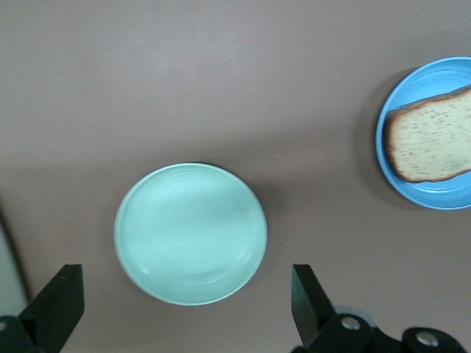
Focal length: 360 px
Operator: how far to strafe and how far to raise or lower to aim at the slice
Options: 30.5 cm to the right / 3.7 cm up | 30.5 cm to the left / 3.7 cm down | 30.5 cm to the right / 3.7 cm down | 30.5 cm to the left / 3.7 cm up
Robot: 30.5 cm to the right / 3.7 cm up
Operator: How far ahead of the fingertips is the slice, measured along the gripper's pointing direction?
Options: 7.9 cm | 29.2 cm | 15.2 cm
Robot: 29.2 cm
